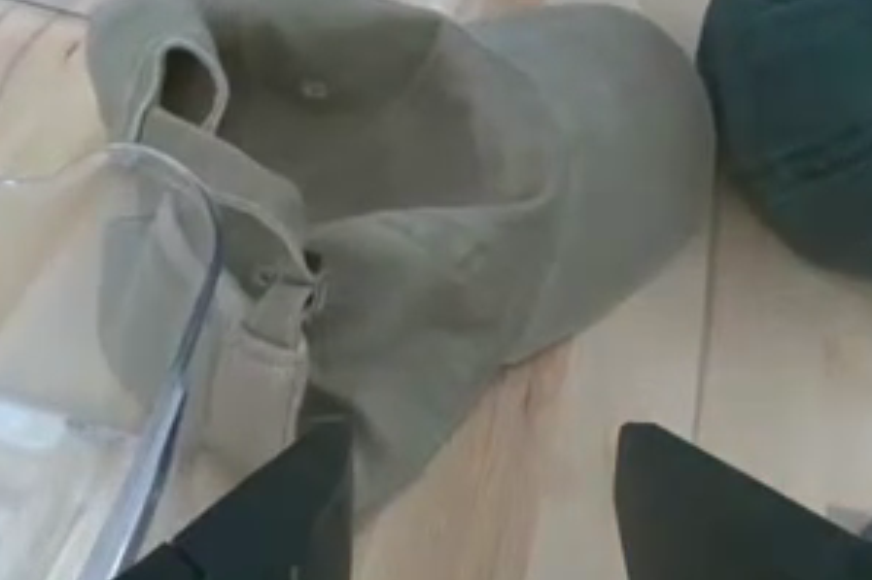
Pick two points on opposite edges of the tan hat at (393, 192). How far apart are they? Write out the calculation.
Real size ≈ 16.8 cm
Opposite edges: (366, 509), (409, 6)
Size in the image = √((409 - 366)² + (509 - 6)²) = 505 px
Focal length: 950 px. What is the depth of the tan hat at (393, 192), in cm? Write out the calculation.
Depth = focal length × real size / size in the image = 950 × 16.8 / 505 = 31.6 cm
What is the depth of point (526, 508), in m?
0.285
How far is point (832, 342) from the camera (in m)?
0.340
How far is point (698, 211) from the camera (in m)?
0.368
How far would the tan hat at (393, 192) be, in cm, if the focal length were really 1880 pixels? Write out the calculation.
Depth = focal length × real size / size in the image = 1880 × 16.8 / 505 = 62.5 cm
